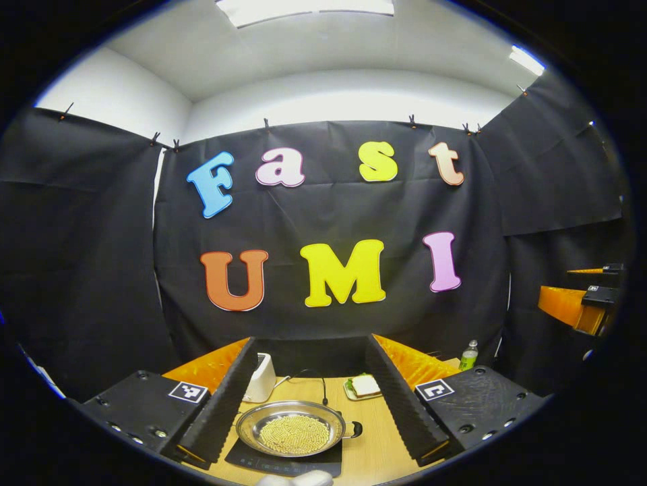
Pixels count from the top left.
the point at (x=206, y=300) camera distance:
79.8 cm
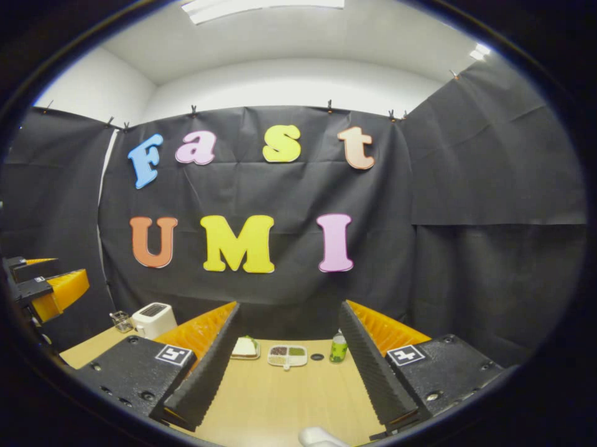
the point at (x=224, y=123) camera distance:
95.4 cm
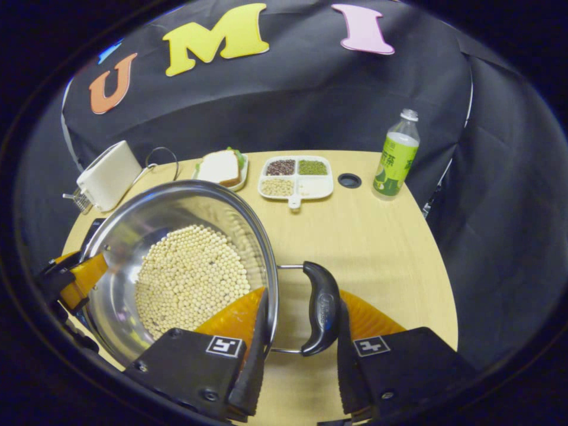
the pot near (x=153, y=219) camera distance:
21.9 cm
